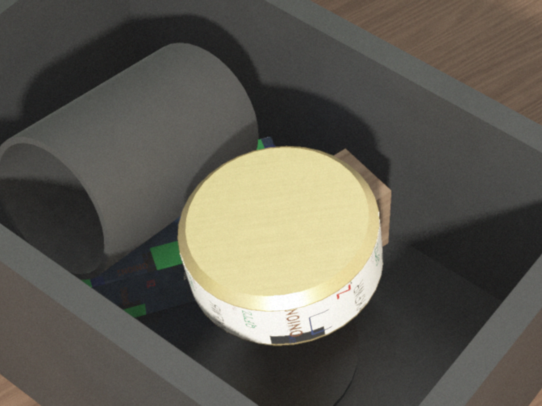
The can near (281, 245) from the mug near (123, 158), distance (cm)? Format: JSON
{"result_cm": 8.0}
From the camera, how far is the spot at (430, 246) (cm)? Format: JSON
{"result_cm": 66.7}
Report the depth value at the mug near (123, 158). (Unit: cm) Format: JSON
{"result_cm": 55.6}
